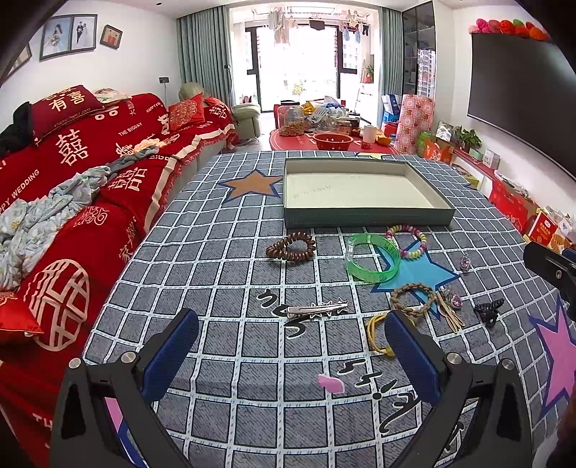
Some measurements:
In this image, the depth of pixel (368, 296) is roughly 9.0 inches.
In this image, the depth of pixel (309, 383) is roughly 6.3 inches.
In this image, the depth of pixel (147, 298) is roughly 9.1 inches.
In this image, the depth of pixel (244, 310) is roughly 8.7 inches.
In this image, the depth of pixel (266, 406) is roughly 5.8 inches.
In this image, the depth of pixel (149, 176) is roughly 35.8 inches.
